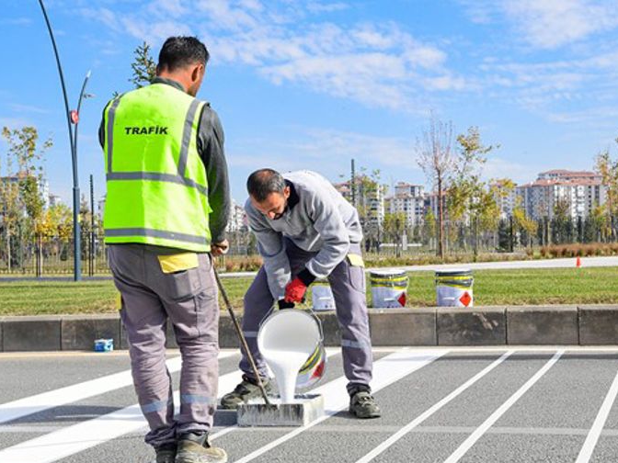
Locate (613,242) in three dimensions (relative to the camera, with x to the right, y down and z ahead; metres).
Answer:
(14.24, 0.49, 39.10)

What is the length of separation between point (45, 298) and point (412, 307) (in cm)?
656

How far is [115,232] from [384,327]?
5479 mm

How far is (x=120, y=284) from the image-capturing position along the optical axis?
398cm

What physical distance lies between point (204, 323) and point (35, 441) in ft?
5.05

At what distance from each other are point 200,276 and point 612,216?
42311mm

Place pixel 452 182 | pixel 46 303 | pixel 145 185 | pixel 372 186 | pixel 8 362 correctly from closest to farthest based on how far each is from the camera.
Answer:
pixel 145 185 → pixel 8 362 → pixel 46 303 → pixel 452 182 → pixel 372 186

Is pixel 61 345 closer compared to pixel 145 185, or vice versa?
pixel 145 185

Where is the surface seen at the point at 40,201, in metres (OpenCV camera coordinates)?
(-13.27, -1.48, 42.13)

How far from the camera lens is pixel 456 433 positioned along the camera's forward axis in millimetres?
4634

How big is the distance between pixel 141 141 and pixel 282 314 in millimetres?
1709

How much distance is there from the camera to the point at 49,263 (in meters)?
34.9

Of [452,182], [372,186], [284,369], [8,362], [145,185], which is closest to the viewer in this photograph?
[145,185]

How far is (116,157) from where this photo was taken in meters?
3.91

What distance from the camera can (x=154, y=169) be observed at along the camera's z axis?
3819 mm

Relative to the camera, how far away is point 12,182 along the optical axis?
4479 cm

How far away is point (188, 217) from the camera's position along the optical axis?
3879mm

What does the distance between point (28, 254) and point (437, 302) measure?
1389 inches

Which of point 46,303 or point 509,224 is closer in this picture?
point 46,303

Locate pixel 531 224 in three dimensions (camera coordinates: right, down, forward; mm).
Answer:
(13597, -422, 51372)

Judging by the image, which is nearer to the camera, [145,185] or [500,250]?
[145,185]

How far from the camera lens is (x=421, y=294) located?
11639 mm

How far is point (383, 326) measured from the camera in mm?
9012
